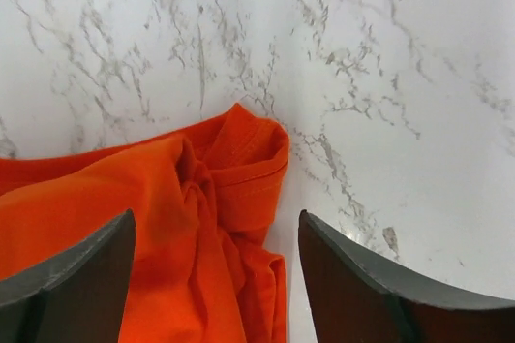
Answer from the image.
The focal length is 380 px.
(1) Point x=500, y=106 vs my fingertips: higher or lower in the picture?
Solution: Higher
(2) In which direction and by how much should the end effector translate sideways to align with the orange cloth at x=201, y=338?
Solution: 8mm to the left
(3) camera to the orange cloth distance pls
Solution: Approximately 201mm
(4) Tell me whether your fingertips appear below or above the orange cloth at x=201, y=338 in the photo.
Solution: Above
